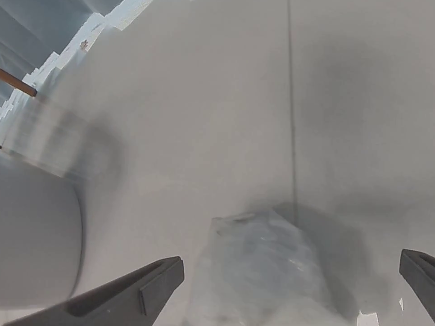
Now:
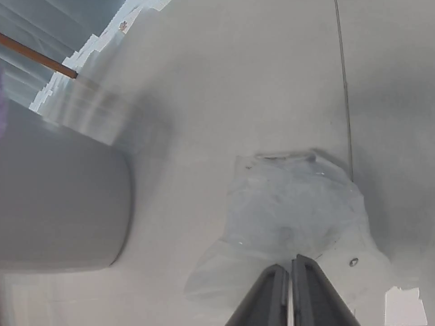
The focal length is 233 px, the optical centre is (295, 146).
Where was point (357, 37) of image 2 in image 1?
[310, 66]
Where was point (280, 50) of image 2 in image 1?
[233, 78]
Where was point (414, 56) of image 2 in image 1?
[367, 85]
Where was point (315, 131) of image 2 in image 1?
[265, 164]
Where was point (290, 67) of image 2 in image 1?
[242, 96]
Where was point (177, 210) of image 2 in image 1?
[128, 244]
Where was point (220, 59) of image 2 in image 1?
[174, 85]
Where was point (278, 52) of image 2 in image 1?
[231, 81]
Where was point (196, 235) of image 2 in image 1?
hidden
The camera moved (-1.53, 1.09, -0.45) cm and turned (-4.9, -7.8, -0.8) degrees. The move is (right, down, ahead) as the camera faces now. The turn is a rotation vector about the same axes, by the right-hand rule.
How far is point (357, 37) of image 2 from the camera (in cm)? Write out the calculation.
Match in image 1: (310, 66)
Lens distortion: too large to triangulate
Depth by eye: about 20.1 cm
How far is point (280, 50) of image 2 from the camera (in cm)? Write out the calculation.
Match in image 1: (233, 78)
Lens distortion: too large to triangulate
Depth by eye: about 23.2 cm
